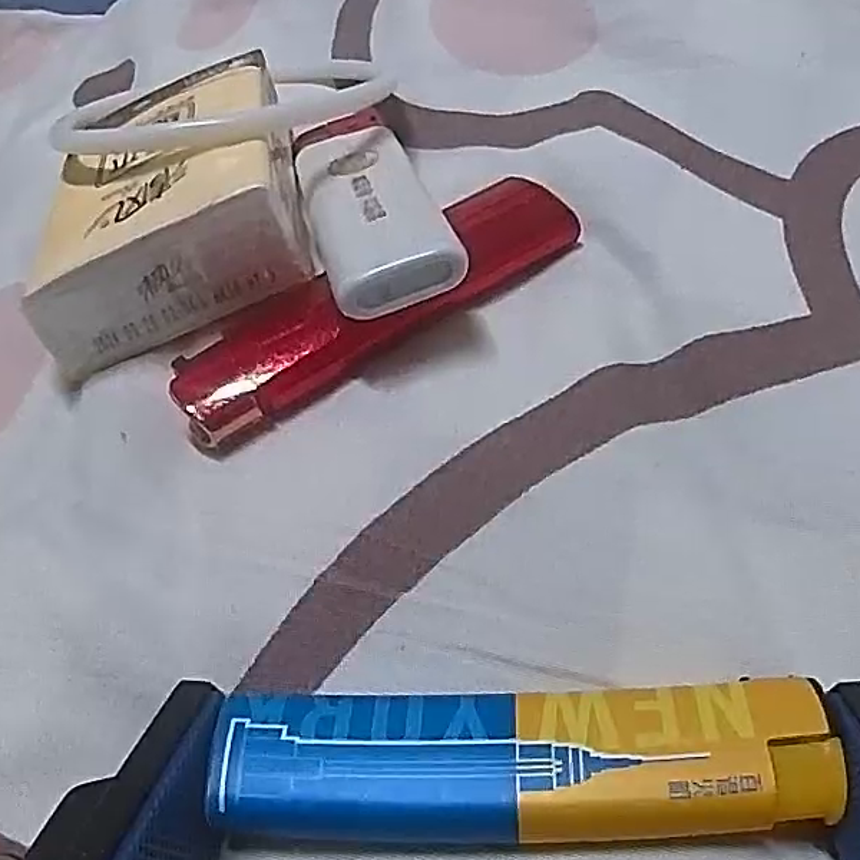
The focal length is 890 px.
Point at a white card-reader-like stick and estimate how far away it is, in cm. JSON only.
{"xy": [386, 218], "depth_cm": 14.9}
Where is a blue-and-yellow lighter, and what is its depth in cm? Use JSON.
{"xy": [529, 763], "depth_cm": 9.9}
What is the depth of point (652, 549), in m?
0.12
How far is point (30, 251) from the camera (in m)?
0.18
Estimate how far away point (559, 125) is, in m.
0.19
